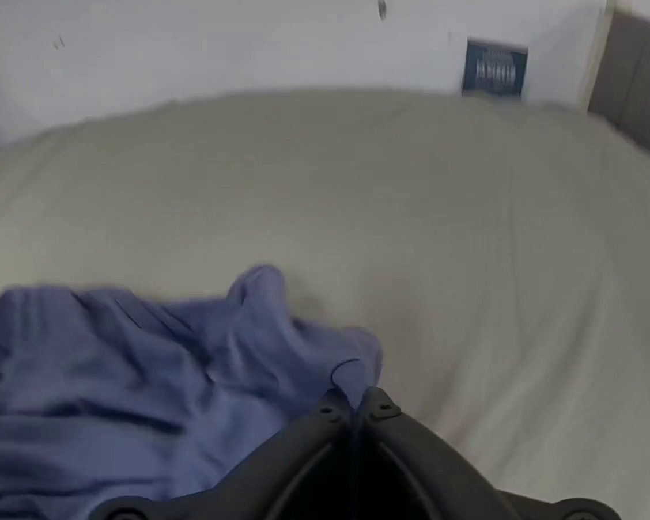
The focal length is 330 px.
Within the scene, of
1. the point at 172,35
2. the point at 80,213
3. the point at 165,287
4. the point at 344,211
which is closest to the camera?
the point at 165,287

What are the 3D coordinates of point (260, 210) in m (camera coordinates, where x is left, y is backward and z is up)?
(0.076, -0.377, 0.058)

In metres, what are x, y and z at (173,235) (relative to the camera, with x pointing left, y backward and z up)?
(0.178, -0.359, 0.027)

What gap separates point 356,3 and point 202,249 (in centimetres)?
68.3

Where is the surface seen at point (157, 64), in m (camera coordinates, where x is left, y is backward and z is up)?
(0.477, -0.727, 0.533)

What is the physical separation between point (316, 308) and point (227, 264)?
107 mm

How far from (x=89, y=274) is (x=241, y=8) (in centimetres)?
70.0

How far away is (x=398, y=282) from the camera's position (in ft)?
0.953

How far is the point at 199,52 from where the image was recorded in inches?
27.90

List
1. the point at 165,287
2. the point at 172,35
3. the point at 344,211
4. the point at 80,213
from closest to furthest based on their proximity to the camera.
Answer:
the point at 165,287, the point at 344,211, the point at 80,213, the point at 172,35

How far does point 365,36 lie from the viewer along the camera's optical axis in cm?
67.4

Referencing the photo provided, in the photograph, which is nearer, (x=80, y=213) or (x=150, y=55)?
(x=80, y=213)

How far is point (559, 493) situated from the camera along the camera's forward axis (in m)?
0.150

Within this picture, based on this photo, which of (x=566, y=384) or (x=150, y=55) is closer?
(x=566, y=384)

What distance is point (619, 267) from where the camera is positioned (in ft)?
0.873

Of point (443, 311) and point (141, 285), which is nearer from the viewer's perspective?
point (443, 311)

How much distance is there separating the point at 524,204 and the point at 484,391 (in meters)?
0.253

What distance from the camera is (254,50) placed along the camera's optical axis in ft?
2.327

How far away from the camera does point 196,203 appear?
39.9 cm

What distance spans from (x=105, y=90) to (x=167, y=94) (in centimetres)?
23.5

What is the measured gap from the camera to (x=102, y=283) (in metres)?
0.315

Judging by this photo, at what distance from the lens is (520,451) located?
179 mm

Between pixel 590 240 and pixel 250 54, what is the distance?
82.7 centimetres
